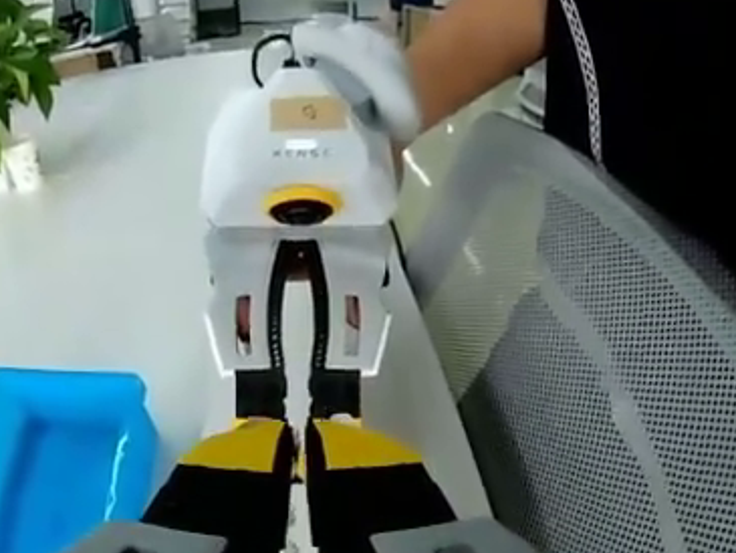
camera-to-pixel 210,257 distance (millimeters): 180
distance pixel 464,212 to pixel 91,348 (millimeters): 335
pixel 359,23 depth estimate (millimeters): 140
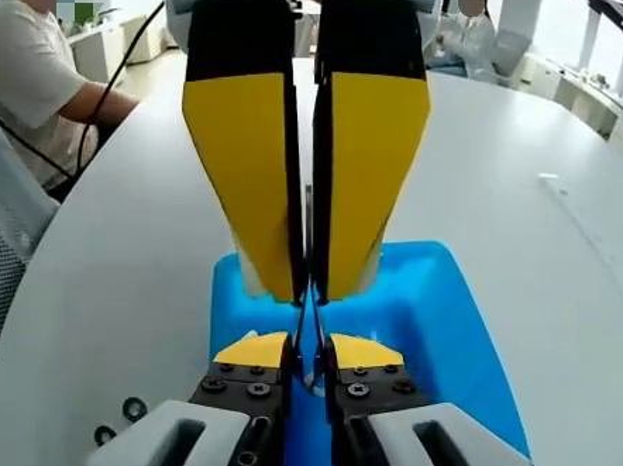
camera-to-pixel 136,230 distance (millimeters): 212
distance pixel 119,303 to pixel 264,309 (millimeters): 102
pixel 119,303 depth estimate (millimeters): 167
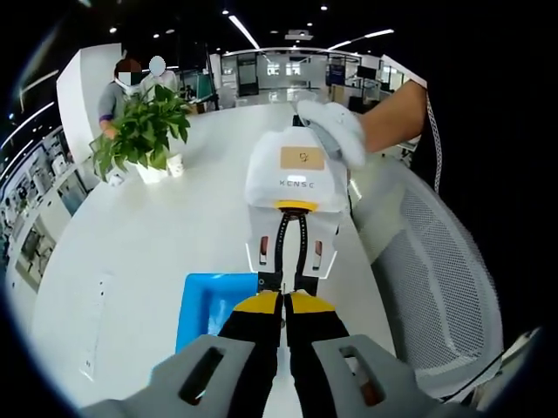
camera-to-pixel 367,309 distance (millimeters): 245
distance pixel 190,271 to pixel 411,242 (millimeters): 415
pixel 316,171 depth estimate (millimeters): 102
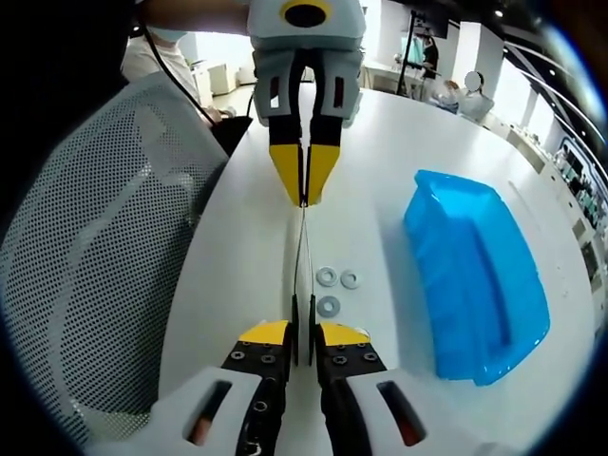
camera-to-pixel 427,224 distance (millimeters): 136
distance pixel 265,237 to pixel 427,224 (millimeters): 132
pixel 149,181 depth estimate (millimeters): 147
